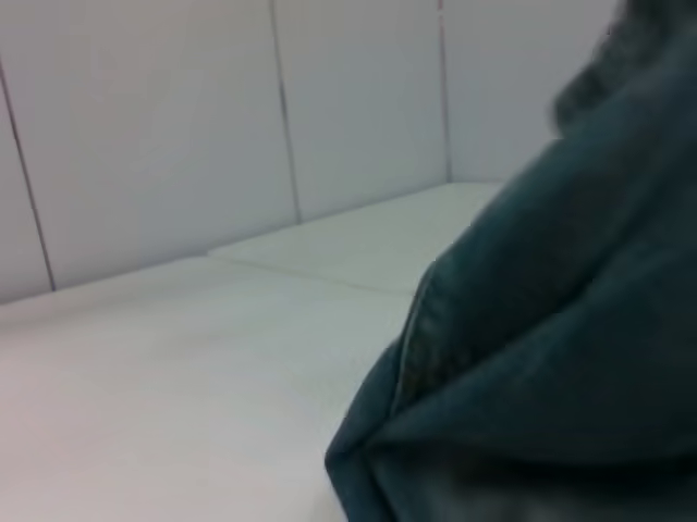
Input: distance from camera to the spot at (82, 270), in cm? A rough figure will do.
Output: It's 82 cm away.
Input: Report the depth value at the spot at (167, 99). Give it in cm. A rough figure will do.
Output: Around 85 cm.
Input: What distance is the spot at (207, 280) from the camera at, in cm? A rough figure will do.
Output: Somewhere near 79 cm.
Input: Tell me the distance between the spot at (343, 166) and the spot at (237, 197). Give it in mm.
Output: roughly 201 mm
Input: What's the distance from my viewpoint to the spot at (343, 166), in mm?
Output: Estimated at 1066 mm.
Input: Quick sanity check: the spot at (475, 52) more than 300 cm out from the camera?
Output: nope
